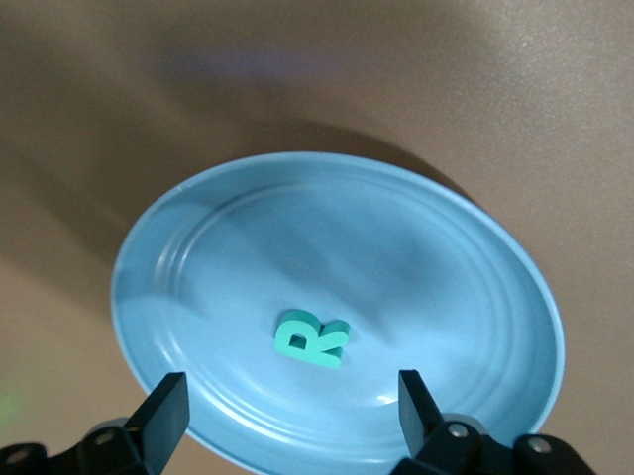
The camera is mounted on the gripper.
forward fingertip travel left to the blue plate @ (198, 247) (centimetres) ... 1.3
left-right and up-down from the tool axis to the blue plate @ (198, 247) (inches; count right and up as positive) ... [-1.7, 2.2]
